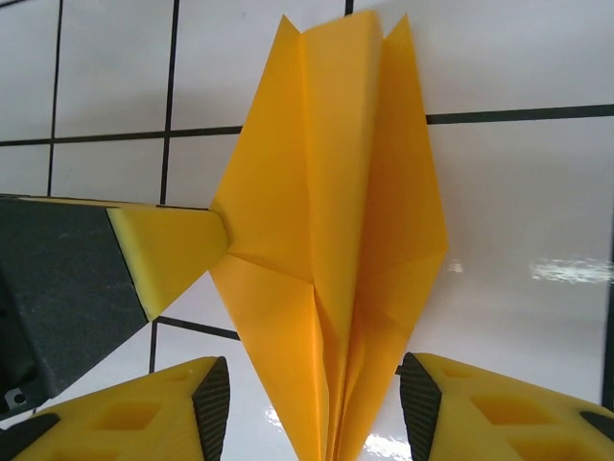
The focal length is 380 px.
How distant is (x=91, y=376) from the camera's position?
226 millimetres

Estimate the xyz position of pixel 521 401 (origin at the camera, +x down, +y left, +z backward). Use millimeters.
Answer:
(30, -39, -68)

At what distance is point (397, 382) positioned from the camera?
0.15 meters

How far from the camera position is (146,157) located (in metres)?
0.21

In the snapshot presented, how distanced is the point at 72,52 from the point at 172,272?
0.678 ft

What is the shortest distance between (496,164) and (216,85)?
137 millimetres

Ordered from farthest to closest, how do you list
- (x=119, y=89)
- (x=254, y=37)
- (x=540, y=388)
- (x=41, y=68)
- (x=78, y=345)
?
1. (x=41, y=68)
2. (x=119, y=89)
3. (x=254, y=37)
4. (x=78, y=345)
5. (x=540, y=388)

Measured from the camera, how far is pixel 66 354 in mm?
107

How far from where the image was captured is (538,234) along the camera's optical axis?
5.23 inches

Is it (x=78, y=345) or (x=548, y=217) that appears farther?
(x=548, y=217)

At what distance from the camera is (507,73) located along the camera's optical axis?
0.452 feet

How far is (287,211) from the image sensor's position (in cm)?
14.2

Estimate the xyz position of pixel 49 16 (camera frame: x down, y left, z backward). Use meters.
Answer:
(-0.145, 0.171, -0.250)

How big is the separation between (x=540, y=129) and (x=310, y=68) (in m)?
0.09

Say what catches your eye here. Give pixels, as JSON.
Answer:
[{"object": "paper plane", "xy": [331, 221]}]

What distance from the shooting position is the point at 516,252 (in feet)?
0.45

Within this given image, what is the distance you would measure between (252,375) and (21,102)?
248 millimetres

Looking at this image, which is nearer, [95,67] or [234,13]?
[234,13]
